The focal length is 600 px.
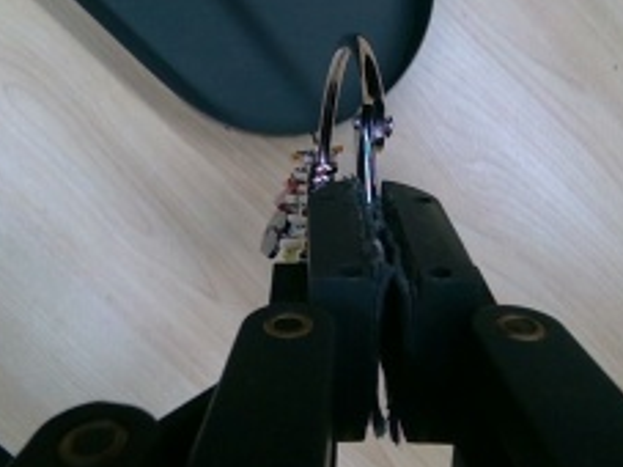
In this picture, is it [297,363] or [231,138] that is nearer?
[297,363]

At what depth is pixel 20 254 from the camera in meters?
0.311

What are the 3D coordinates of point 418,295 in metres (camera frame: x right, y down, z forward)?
(0.014, 0.008, 0.081)

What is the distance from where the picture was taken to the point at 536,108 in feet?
1.100

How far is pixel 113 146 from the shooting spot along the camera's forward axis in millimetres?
311

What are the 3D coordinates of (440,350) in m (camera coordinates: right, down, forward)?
(0.018, 0.016, 0.082)

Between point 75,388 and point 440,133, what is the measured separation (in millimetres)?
241

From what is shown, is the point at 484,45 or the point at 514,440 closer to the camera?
the point at 514,440

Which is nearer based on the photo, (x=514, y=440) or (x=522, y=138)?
(x=514, y=440)

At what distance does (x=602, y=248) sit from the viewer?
34.9 centimetres

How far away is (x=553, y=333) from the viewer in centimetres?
7.2

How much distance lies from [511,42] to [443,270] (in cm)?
28.6

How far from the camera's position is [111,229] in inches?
12.40

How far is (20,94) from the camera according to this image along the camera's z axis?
303mm

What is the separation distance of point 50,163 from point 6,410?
0.434 ft

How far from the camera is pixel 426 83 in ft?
1.072

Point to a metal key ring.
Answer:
[352, 111]

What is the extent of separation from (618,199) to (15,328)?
0.344 m
